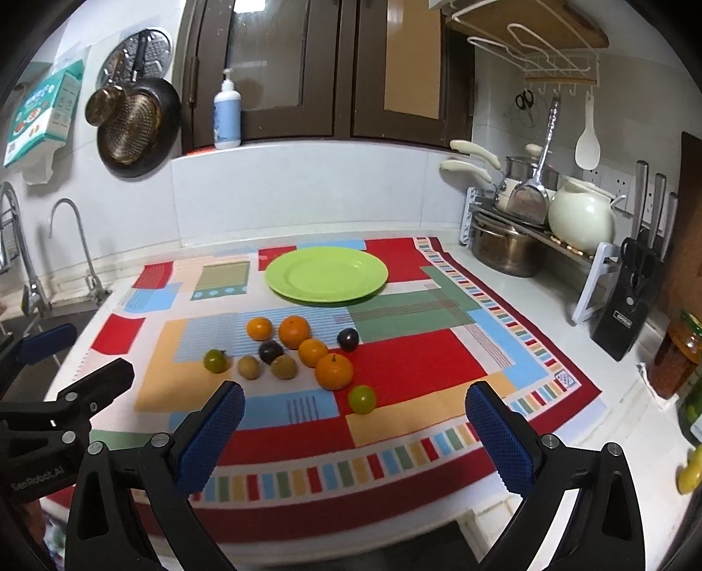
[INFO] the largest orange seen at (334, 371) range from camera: 26.6 centimetres
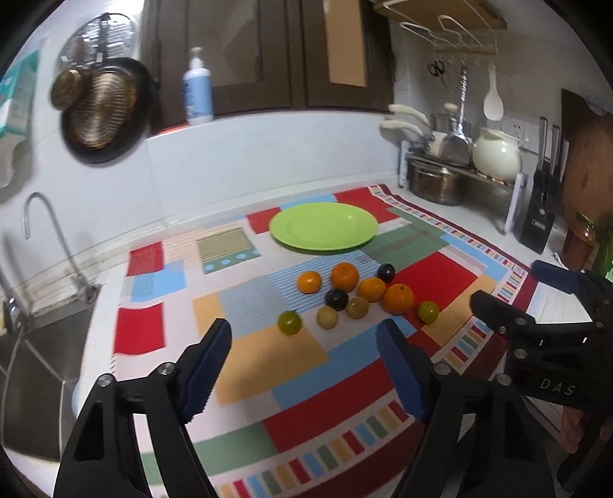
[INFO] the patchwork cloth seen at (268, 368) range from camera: 23.4 centimetres
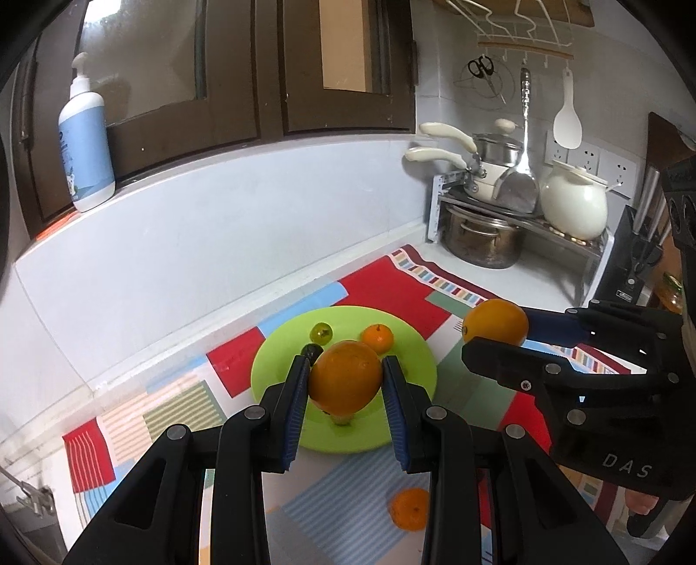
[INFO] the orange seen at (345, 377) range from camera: 10.4 centimetres
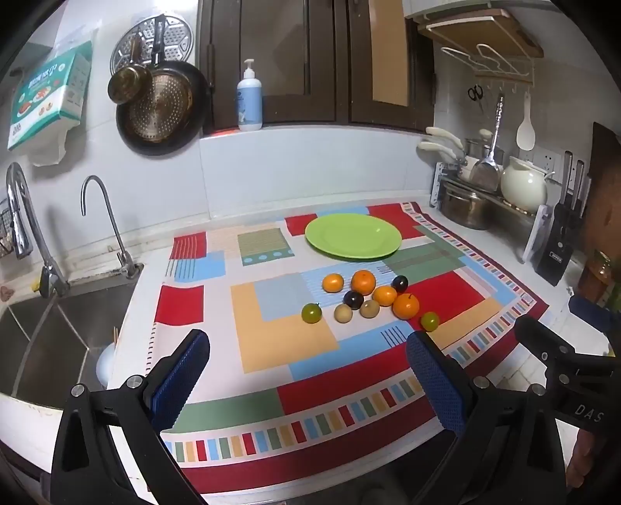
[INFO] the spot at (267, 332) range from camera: 32.2 centimetres
